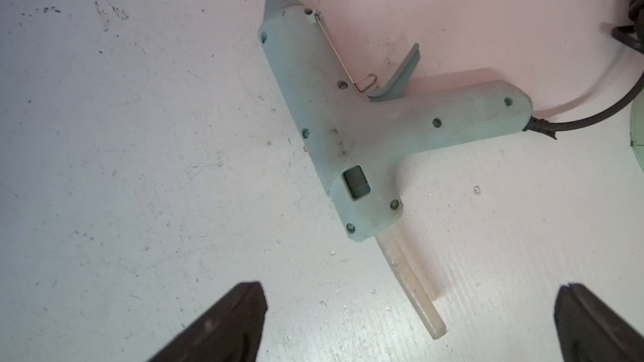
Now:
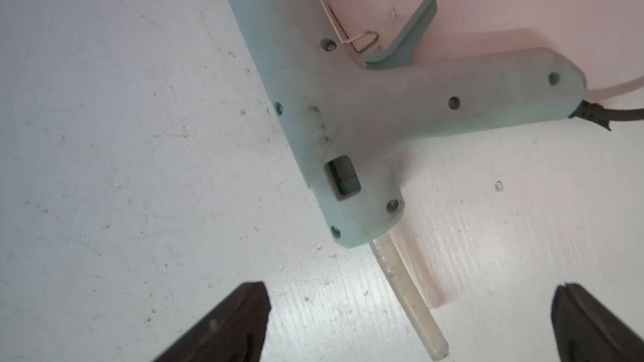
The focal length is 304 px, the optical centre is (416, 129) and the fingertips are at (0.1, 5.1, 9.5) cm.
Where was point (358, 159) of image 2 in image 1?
[367, 168]
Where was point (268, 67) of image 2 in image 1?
[298, 102]
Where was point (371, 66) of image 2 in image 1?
[373, 99]
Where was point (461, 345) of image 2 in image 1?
[456, 332]
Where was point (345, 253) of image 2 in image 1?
[354, 256]
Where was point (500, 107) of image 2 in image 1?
[471, 124]
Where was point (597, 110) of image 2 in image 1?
[544, 124]
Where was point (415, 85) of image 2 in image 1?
[407, 111]
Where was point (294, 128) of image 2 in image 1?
[318, 146]
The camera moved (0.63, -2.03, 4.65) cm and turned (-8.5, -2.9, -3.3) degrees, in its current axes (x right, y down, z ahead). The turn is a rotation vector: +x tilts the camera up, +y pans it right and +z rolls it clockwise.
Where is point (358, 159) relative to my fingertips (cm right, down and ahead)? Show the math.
Same point in image 1: (367, 168)
Lens distortion: small
With the camera's turn undone = (367, 168) rotated by (8.5, 2.9, 3.3) degrees = (382, 120)
Parallax in y = 120 − 159 = -39 px
Pixels from centre = 120 − 129 = -9 px
Depth = (focal length × move down − pixels from centre × move ahead) / parallax = (304 × (-2.03) − (-9) × 4.65) / (-39) = (-617.12 − (-41.85)) / (-39) = -575.27 / (-39) = 14.8 cm
Right of the camera = (x − centre x) × depth / focal length = (358 − 416) × 14.8 / 304 = -2.8 cm
Down from the camera = (y − centre y) × depth / focal length = (159 − 129) × 14.8 / 304 = 1.5 cm
From the fingertips = (right, down, depth) − fingertips = (-2.8, 1.5, 14.8) − (0.1, 5.1, 9.5) = (-2.9, -3.6, 5.3) cm
If I closed now, would that point be between the fingertips? no
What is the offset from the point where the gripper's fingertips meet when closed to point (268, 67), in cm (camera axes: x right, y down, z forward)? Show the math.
Same point in image 1: (298, 102)
Lens distortion: small
With the camera's turn undone = (298, 102) rotated by (8.5, 2.9, 3.3) degrees = (316, 50)
Parallax in x = 316 − 268 = 48 px
Pixels from centre = 316 − 416 = -100 px
Depth = (focal length × move right − pixels from centre × move ahead) / parallax = (304 × 0.63 − (-100) × 4.65) / 48 = (191.52 − (-465)) / 48 = 656.52 / 48 = 13.7 cm
Right of the camera ≈ -6.6 cm
Down from the camera ≈ -2.6 cm
From the fingertips = (right, down, depth) − fingertips = (-6.6, -2.6, 13.7) − (0.1, 5.1, 9.5) = (-6.7, -7.7, 4.2) cm
If I closed now, would that point be between the fingertips? no
